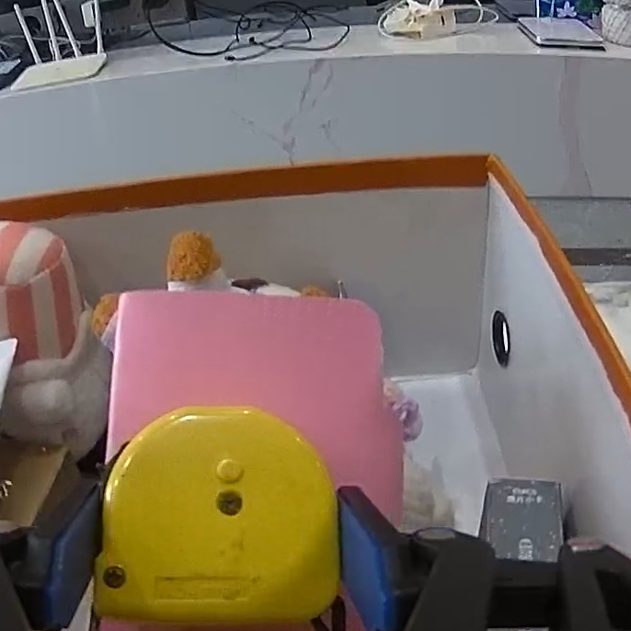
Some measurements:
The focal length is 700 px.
To put the small dark box located at x=525, y=507 dead centre, is aiming the camera a bit more to the right the correct fix?
A) no
B) yes
B) yes
Which side should I shove the yellow tape measure from, right or left, so it slides out of the frame across the more distant side edge?
A) left
B) right
A) left
Suppose a robot must pull the yellow tape measure, not push it, so it lines up with the image centre. Which side of the yellow tape measure should the gripper hold, right or left?
A) left
B) right
B) right
Poking the small dark box located at x=525, y=507 so it moves away from the image's vertical centre line: right or left side?
A) right
B) left
B) left
